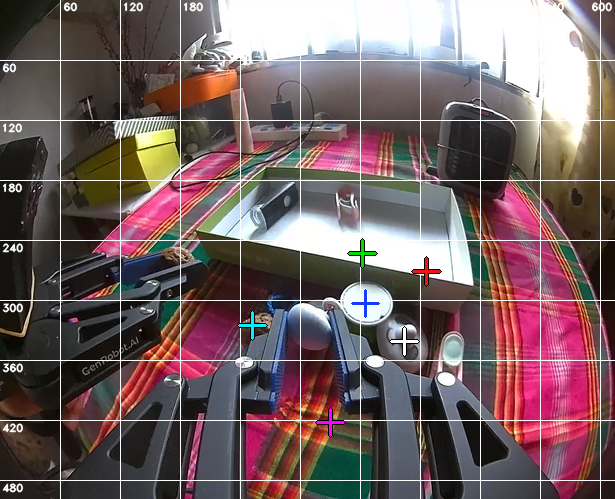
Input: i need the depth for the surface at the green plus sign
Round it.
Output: Approximately 9in.
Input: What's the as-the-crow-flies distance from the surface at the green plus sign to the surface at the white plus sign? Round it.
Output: Somewhere around 4in.
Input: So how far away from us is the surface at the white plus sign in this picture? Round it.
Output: About 5in.
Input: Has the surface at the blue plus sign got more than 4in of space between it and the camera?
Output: yes
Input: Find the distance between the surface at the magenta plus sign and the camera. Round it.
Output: Close to 5in.
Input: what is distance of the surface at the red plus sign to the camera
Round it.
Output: Maybe 8in.
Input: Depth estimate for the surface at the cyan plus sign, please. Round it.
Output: 6in, roughly.
